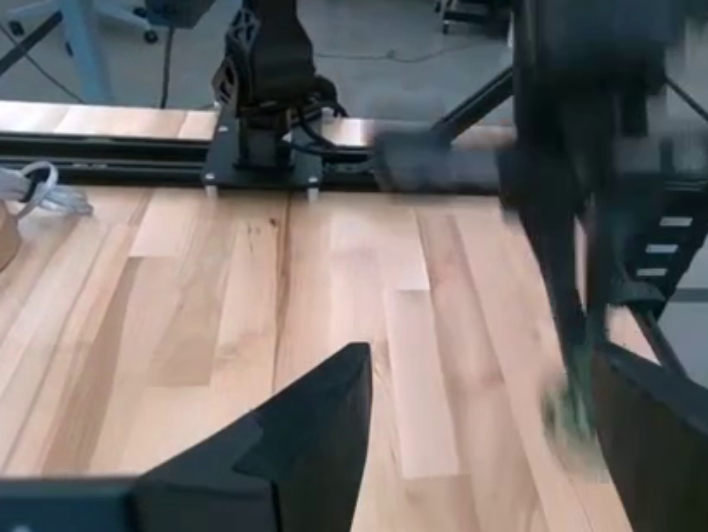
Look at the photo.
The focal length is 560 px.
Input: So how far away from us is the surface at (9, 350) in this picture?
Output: 462 millimetres.
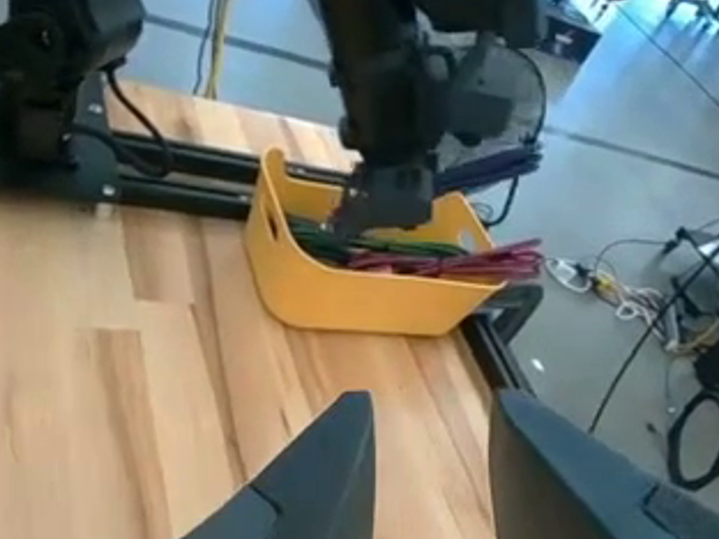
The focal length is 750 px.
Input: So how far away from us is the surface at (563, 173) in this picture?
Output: 3248 millimetres.
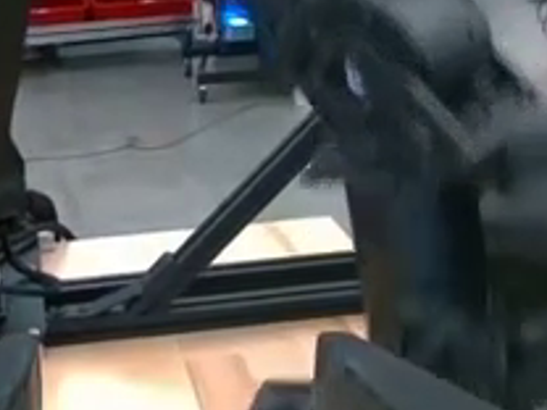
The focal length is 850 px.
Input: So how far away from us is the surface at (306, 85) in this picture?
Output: 363 millimetres.
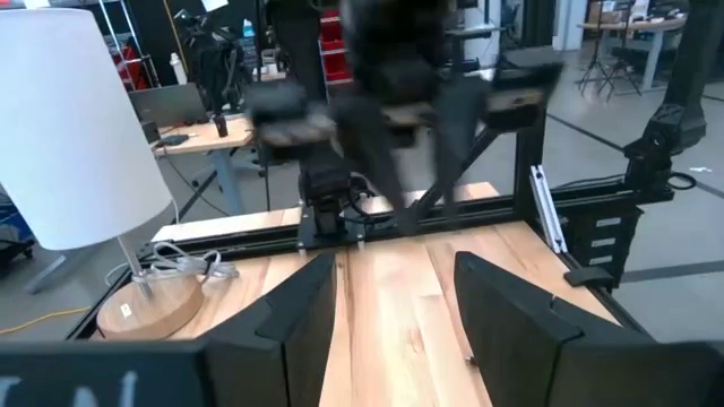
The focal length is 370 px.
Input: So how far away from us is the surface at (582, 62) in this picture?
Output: 4770 millimetres.
